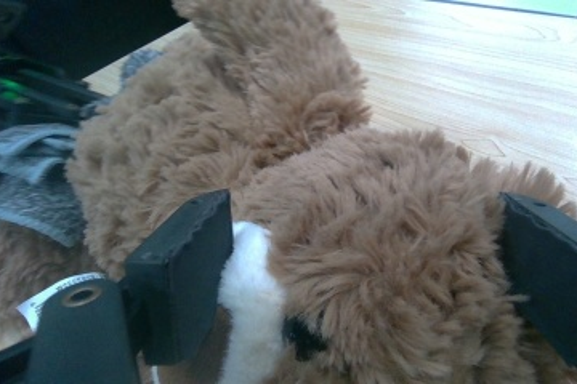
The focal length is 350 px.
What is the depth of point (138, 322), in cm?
6.2
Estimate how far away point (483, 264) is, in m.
0.086
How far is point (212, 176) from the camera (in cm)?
15.1
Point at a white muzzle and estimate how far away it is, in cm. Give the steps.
Location: (249, 295)
Opposite edges: (220, 303), (282, 303)
Span in pixels = 282 - 220 = 62 px
Physical span ≈ 1.6 cm
Depth = focal length * physical span / span in pixels = 350 * 1.6 / 62 = 9.0 cm
